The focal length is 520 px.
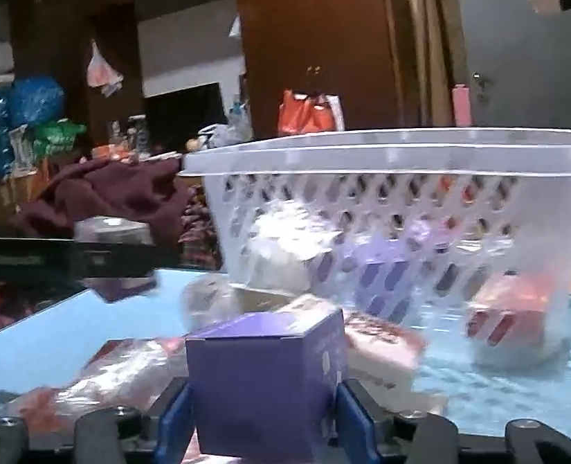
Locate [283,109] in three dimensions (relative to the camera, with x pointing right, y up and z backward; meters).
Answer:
(-0.008, 0.603, -2.496)

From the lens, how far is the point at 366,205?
11.57 inches

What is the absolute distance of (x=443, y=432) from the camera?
0.290ft

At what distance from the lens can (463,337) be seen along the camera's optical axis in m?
0.283

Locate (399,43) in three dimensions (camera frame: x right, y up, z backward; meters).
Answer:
(0.544, 0.906, -2.333)

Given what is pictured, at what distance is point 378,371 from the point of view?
0.702 ft

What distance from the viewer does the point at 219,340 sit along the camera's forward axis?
122 mm

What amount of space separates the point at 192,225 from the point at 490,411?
103.6cm

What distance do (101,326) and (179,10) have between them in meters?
3.194

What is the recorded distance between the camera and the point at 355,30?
231.6 centimetres

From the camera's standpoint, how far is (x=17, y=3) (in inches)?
125.24

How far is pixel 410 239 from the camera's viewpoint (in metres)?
0.287

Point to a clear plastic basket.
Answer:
(401, 214)

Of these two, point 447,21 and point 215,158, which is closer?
point 215,158

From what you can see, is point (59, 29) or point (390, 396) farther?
point (59, 29)

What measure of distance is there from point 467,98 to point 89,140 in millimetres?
2293

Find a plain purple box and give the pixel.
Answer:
[266, 387]

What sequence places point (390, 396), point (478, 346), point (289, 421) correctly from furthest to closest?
1. point (478, 346)
2. point (390, 396)
3. point (289, 421)

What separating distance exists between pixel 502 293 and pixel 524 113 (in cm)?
243.6
